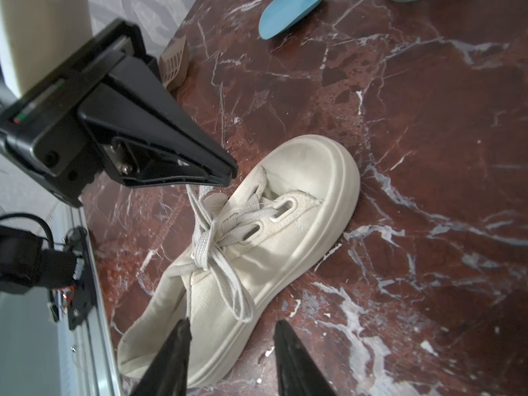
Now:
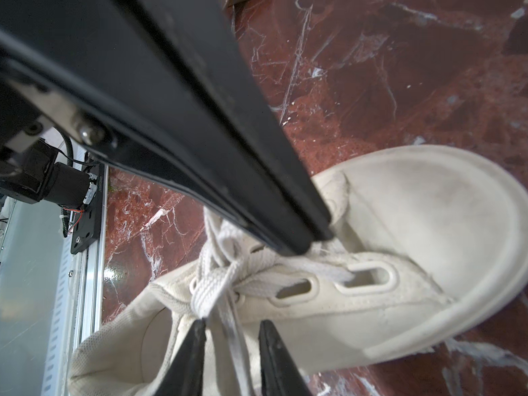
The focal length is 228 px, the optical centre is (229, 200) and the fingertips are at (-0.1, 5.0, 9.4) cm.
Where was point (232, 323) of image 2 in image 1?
[224, 261]
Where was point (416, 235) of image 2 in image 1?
[297, 178]
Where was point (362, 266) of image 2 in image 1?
[280, 204]
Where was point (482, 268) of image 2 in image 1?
[327, 180]
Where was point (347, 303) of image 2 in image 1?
[279, 225]
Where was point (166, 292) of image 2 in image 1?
[178, 265]
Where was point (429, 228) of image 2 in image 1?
[301, 172]
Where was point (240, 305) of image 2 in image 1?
[224, 252]
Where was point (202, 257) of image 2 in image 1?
[195, 232]
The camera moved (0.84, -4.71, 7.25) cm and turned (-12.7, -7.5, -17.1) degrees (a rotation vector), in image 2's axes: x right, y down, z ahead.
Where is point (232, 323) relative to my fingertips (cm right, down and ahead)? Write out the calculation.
In image 1: (224, 261)
Lens distortion: small
Corrected for the turn = (224, 261) rotated by (12.7, 7.5, 17.1) degrees = (243, 210)
Shift in y = 210 - 323 = -113 px
Pixels from centre = 210 - 200 = 10 px
Depth = (focal length * move down - pixels from centre * move ahead) / shift = (228 * (-4.71) - 10 * 7.25) / (-113) = (-1073.88 - 72.5) / (-113) = -1146.38 / (-113) = 10.1 cm
Right of the camera: about 0.2 cm
Down from the camera: about 5.1 cm
Offset = (right, down, depth) - fingertips = (0.2, 5.1, 10.1) - (-0.1, 5.0, 9.4) = (0.3, 0.1, 0.7) cm
Would closing now pinch that exact spot? maybe
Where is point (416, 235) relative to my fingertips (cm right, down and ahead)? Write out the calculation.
In image 1: (297, 178)
Lens distortion: small
Corrected for the turn = (297, 178) rotated by (12.7, 7.5, 17.1) degrees = (346, 151)
Shift in y = 151 - 235 = -84 px
Pixels from centre = 151 - 200 = -49 px
Depth = (focal length * move down - pixels from centre * move ahead) / shift = (228 * (-4.71) - (-49) * 7.25) / (-84) = (-1073.88 - (-355.25)) / (-84) = -718.63 / (-84) = 8.6 cm
Right of the camera = (x - centre x) * depth / focal length = (416 - 229) * 8.6 / 228 = 7.1 cm
Down from the camera = (y - centre y) * depth / focal length = (235 - 200) * 8.6 / 228 = 1.3 cm
Offset = (right, down, depth) - fingertips = (7.1, 1.3, 8.6) - (-0.1, 5.0, 9.4) = (7.2, -3.7, -0.8) cm
Would closing now pinch that exact spot? no
